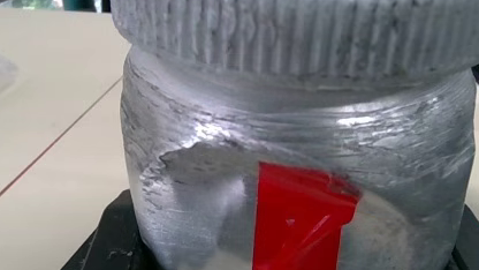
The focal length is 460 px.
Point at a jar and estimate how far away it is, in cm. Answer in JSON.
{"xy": [297, 106], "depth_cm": 5.2}
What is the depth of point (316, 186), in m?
0.055
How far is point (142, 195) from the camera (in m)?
0.064
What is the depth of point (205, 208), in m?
0.059
